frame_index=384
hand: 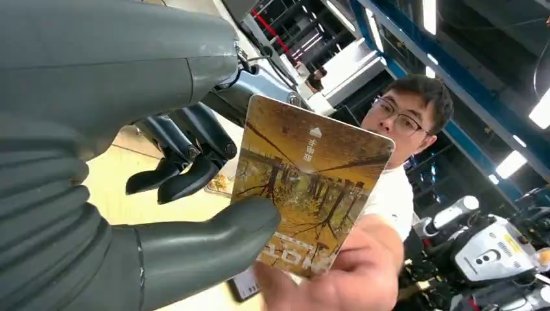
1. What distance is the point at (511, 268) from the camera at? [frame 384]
143.3 cm
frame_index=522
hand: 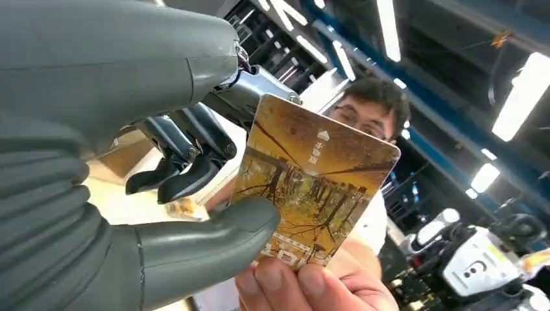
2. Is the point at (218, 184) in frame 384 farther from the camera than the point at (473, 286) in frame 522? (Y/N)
N
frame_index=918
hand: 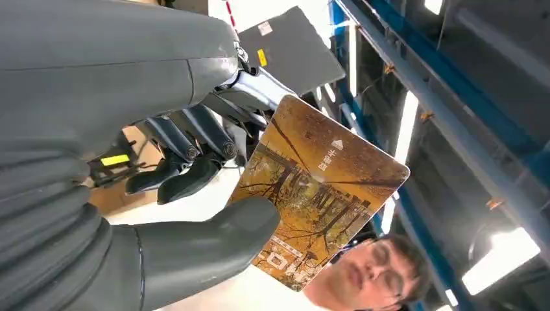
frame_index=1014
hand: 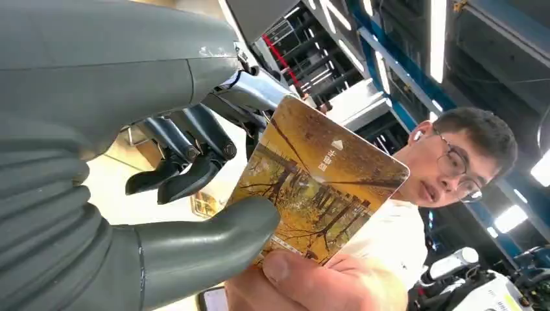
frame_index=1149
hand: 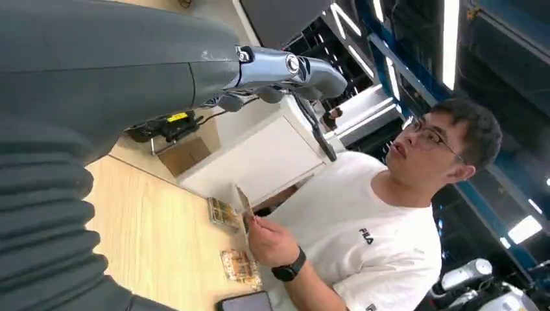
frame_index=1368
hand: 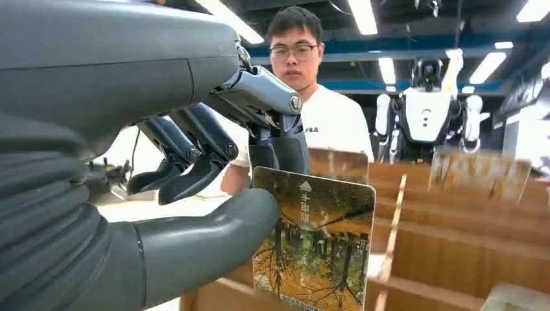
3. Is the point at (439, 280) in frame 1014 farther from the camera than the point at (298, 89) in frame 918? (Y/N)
Y
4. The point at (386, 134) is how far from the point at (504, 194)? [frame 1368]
181.6 cm
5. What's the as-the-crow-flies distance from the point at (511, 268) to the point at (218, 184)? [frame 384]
166.8 cm
